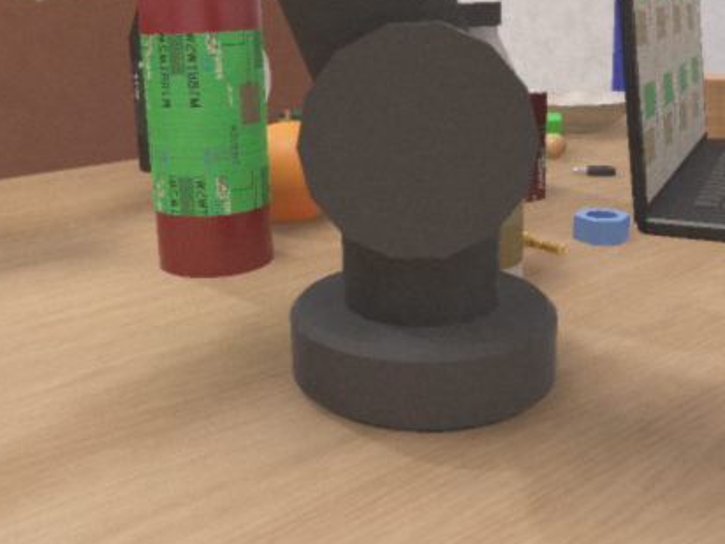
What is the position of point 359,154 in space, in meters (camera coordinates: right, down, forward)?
(-0.001, -0.044, 0.301)

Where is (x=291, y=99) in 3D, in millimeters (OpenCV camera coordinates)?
(-111, -267, 1246)

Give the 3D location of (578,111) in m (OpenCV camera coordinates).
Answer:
(0.247, -0.185, 0.942)

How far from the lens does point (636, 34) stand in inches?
21.48

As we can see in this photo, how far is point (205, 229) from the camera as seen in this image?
0.500m

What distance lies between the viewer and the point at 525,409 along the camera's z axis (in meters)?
0.336

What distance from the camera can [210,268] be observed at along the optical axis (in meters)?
0.508

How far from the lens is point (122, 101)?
42.35 inches

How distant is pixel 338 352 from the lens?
0.326m

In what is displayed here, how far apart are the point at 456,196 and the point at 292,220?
1.095 ft

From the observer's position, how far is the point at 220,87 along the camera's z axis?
476 millimetres

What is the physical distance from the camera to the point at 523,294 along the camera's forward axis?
14.53 inches

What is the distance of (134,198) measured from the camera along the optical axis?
0.728m
